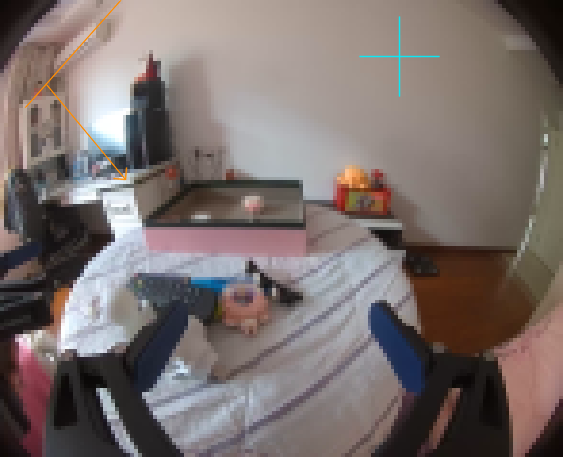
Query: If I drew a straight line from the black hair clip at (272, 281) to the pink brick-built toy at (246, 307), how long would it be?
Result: 2.1 inches
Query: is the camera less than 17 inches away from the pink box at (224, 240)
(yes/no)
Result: Yes
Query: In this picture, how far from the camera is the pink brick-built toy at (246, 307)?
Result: 8.6 inches
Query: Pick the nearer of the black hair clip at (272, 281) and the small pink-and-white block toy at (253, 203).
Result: The black hair clip
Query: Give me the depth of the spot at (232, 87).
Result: 44.6 inches
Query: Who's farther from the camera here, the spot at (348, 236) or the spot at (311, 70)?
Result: The spot at (311, 70)
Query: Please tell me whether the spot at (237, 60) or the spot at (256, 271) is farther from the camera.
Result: The spot at (237, 60)
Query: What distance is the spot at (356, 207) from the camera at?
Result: 50.0 inches
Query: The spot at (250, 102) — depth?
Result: 46.5 inches
